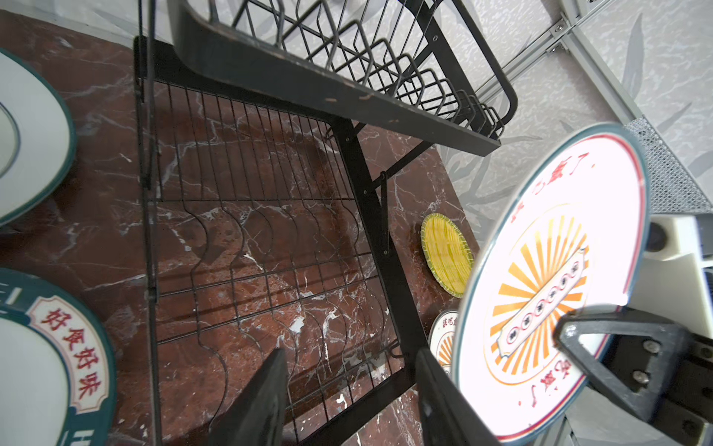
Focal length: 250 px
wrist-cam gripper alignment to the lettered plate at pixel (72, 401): Left: 20.4 cm and down: 10.2 cm
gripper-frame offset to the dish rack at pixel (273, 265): Left: 10.4 cm, down: 10.4 cm and forward: 20.1 cm
